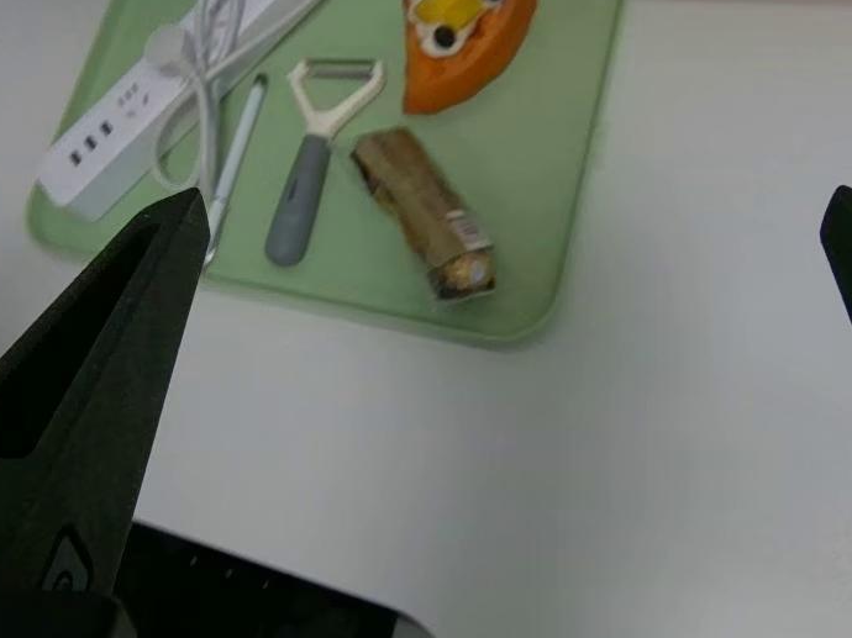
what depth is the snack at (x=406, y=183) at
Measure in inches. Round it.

The depth is 17in.

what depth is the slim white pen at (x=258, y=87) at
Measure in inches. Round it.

The depth is 21in.

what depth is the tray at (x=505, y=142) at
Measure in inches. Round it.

The depth is 18in.

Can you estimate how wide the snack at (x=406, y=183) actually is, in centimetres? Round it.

About 3cm, judging by the image.

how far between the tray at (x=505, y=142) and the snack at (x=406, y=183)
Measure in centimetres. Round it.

7cm or so.

